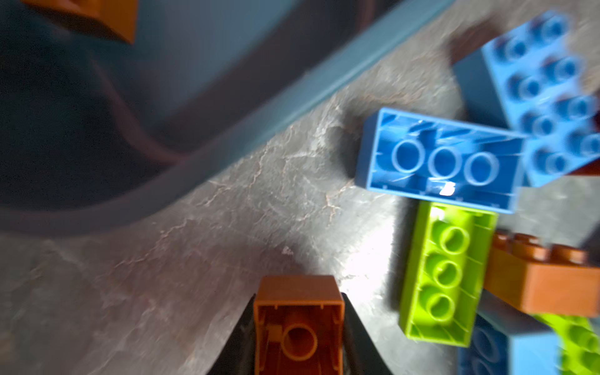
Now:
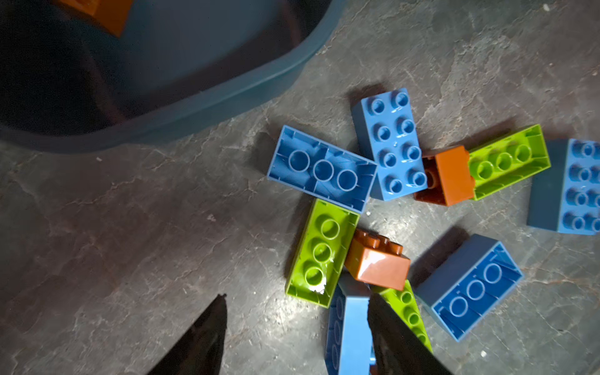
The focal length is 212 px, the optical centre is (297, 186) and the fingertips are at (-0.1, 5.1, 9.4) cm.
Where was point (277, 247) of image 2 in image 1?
[376, 273]
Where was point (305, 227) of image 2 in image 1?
[415, 243]
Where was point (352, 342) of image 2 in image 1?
out of view
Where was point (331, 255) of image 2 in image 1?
[459, 275]
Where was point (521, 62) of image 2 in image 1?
out of view
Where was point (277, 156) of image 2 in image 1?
[377, 156]
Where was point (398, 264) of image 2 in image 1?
[582, 278]
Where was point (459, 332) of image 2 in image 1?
out of view
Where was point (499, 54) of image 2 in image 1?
out of view
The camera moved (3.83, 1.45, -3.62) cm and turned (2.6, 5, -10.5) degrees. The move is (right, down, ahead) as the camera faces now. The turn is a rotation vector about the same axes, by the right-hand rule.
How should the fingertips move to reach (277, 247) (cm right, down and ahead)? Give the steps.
In image 1: (376, 273)
Lens distortion: small
Without the rotation = (376, 273) rotated by (-2.6, -5, 10.5) degrees = (339, 293)
Disparity in x = 339 - 277 = 62 px
Pixels from centre = 339 - 297 = 42 px
Depth = (focal length * move right - pixels from centre * move ahead) / disparity = (212 * 3.83 - 42 * (-3.62)) / 62 = (811.96 - (-152.04)) / 62 = 964 / 62 = 15.5 cm
Right of the camera ~ -1.5 cm
Down from the camera ~ 4.2 cm
Offset = (right, down, depth) - fingertips = (-1.5, 4.2, 15.5) - (-0.1, 5.1, 9.4) = (-1.4, -0.9, 6.1) cm
Between the fingers? no
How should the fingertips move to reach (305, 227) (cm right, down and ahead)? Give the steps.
In image 1: (415, 243)
Lens distortion: small
Without the rotation = (415, 243) rotated by (-2.6, -5, 10.5) degrees = (381, 269)
Disparity in x = 381 - 305 = 76 px
Pixels from centre = 381 - 297 = 84 px
Depth = (focal length * move right - pixels from centre * move ahead) / disparity = (212 * 3.83 - 84 * (-3.62)) / 76 = (811.96 - (-304.08)) / 76 = 1116.04 / 76 = 14.7 cm
Right of the camera ~ 0.5 cm
Down from the camera ~ 2.7 cm
Offset = (right, down, depth) - fingertips = (0.5, 2.7, 14.7) - (-0.1, 5.1, 9.4) = (0.6, -2.4, 5.3) cm
Between the fingers? no
